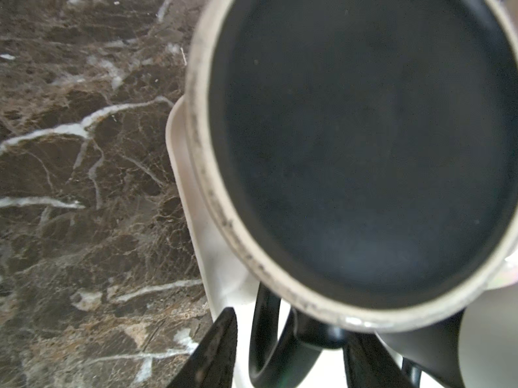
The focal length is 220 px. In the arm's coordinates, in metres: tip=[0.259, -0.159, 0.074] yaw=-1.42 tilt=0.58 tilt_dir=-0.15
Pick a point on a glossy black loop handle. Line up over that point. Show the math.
Glossy black loop handle: at (282, 360)
Going straight down, the gripper lands at: (287, 323)
Offset right in the picture ≈ -0.005 m
Offset up in the picture ≈ -0.004 m
Picture right, in the arm's axes = (cos(yaw), sin(yaw)) = (cos(-1.42), sin(-1.42)) = (0.150, -0.989)
Picture up, in the arm's axes = (-sin(yaw), cos(yaw)) = (0.989, 0.150)
Move = offset right × picture right + offset up × picture up = -0.005 × (0.150, -0.989) + (-0.004) × (0.989, 0.150) = (-0.005, 0.004) m
Goal = tip + move = (0.259, -0.159) + (-0.005, 0.004) = (0.254, -0.155) m
Distance to move = √((-0.005)² + 0.004²) = 0.006 m
Lined up to begin with (within 0.02 m)? 0.006 < 0.02, so yes
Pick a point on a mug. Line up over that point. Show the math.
Mug: at (382, 174)
Going straight down, the gripper lands at: (287, 323)
Offset right in the picture ≈ 0.015 m
Offset up in the picture ≈ 0.052 m
Picture right, in the arm's axes = (cos(yaw), sin(yaw)) = (cos(-1.42), sin(-1.42)) = (0.150, -0.989)
Picture up, in the arm's axes = (-sin(yaw), cos(yaw)) = (0.989, 0.150)
Move = offset right × picture right + offset up × picture up = 0.015 × (0.150, -0.989) + 0.052 × (0.989, 0.150) = (0.054, -0.007) m
Goal = tip + move = (0.259, -0.159) + (0.054, -0.007) = (0.313, -0.166) m
Distance to move = √(0.054² + (-0.007)²) = 0.054 m
Lined up to begin with (within 0.02 m)? 0.054 ≥ 0.02, so no
